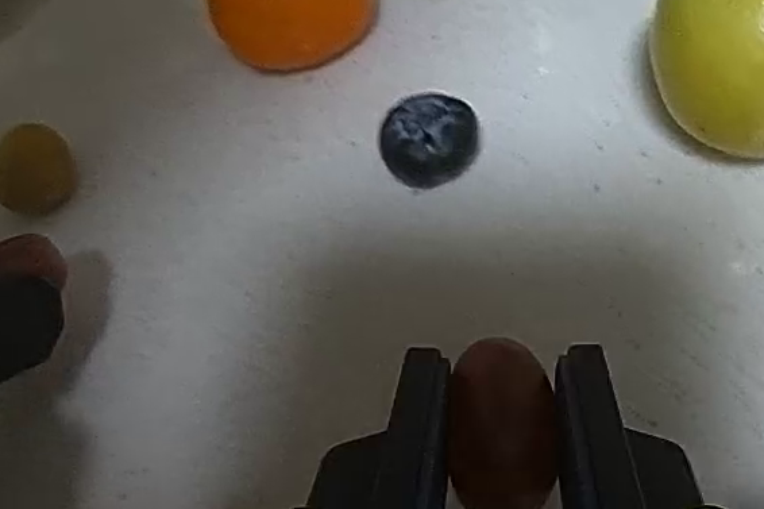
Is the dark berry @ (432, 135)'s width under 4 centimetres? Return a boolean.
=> True
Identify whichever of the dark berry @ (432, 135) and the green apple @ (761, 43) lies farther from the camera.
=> The dark berry
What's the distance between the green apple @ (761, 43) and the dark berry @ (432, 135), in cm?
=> 7.0 centimetres
